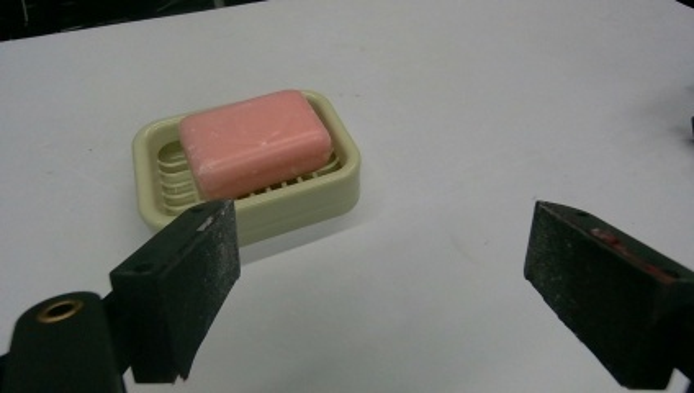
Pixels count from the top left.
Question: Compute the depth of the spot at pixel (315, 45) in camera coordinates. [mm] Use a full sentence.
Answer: Looking through the camera, the spot at pixel (315, 45) is about 333 mm away.

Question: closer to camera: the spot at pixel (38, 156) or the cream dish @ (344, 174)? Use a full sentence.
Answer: Between the cream dish @ (344, 174) and the spot at pixel (38, 156), the nearer to the camera turns out to be the cream dish @ (344, 174).

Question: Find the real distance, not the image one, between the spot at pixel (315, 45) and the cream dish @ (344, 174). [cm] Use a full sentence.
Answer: As the crow flies, the spot at pixel (315, 45) to the cream dish @ (344, 174) is 19.0 cm.

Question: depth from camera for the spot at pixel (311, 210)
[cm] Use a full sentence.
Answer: The range from the camera to the spot at pixel (311, 210) is 20.5 cm.

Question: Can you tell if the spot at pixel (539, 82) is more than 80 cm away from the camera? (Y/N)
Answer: N

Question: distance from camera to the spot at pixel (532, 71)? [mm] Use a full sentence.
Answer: Measured from the camera, the spot at pixel (532, 71) is 330 mm away.

